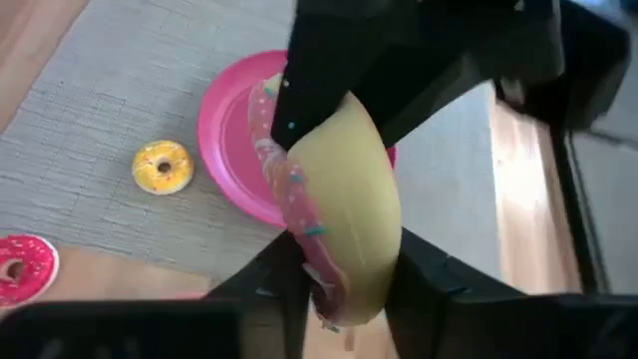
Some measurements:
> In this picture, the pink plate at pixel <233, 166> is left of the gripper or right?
left
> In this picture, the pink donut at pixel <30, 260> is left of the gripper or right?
left
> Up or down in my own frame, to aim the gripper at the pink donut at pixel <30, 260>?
down
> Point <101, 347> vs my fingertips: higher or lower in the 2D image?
lower
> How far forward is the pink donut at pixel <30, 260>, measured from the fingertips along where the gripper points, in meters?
0.099
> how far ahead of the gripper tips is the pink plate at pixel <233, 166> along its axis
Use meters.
0.196
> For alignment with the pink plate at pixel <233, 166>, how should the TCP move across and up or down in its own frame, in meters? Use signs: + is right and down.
(-0.089, 0.040)
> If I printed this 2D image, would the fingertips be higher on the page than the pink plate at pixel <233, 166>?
no
